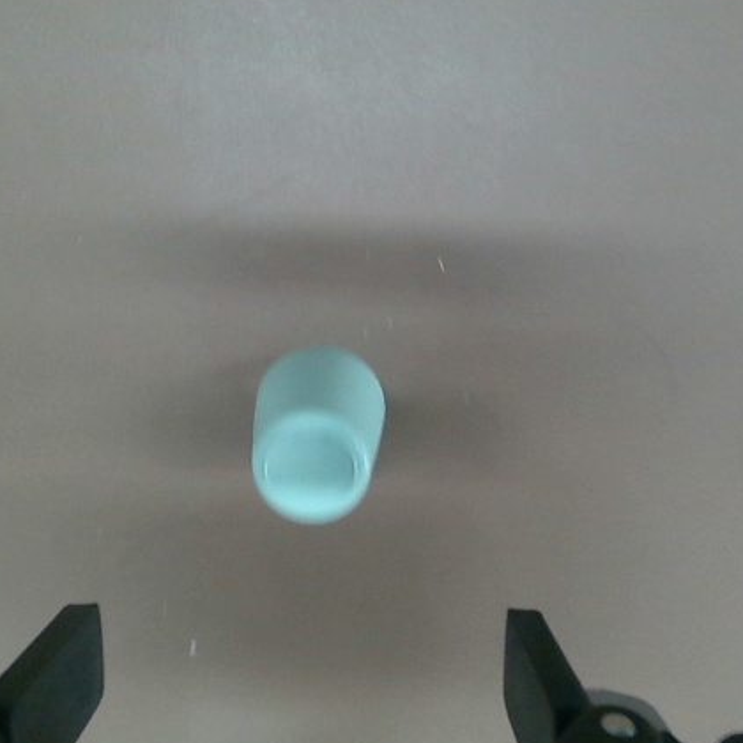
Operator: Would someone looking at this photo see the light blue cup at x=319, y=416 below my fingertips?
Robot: no
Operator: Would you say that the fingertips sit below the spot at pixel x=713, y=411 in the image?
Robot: yes
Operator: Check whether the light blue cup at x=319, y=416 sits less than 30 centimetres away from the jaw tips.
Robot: yes
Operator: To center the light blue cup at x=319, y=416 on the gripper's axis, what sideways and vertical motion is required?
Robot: left: 0.5 centimetres and up: 2.3 centimetres
